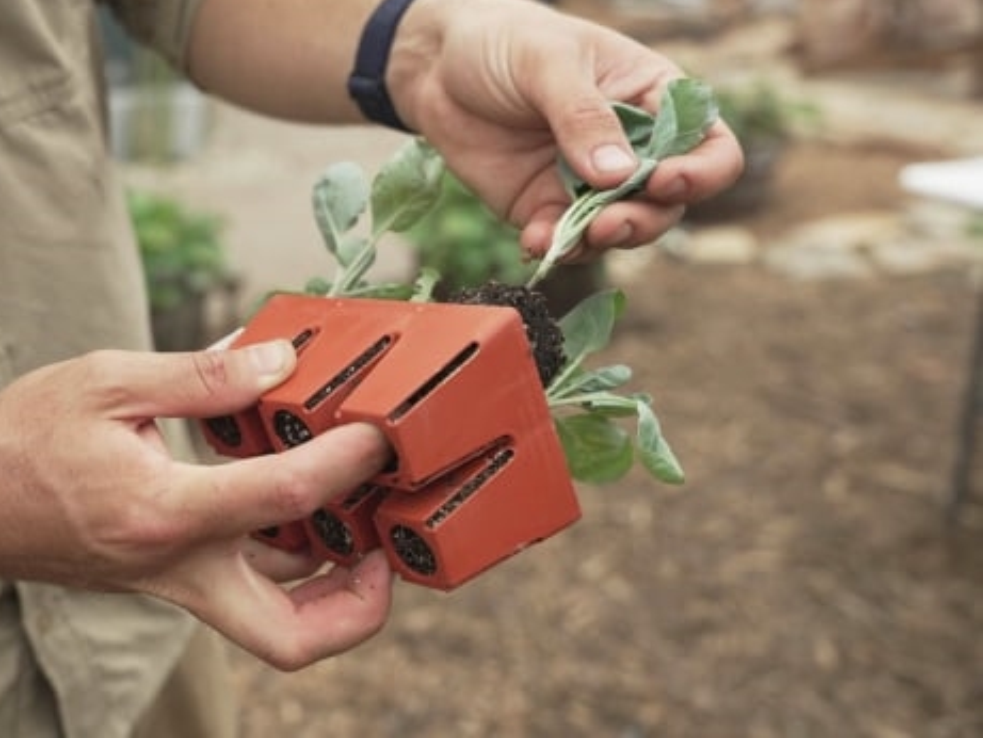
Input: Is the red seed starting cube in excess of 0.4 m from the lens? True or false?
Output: true
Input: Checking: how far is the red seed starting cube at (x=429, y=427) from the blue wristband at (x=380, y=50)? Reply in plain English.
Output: About 0.28 m.
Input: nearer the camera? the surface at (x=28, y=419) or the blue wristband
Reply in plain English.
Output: I'd say the surface at (x=28, y=419).
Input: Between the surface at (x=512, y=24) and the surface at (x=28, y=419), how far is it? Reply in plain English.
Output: About 0.30 m, straight-line.
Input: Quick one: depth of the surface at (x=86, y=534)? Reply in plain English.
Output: I'd estimate 0.80 m.
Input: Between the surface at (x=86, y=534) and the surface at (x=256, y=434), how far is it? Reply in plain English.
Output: About 0.09 m.
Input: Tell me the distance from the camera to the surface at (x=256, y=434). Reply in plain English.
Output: Somewhere near 0.86 m.
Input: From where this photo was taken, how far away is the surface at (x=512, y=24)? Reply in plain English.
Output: It's about 0.96 m away.
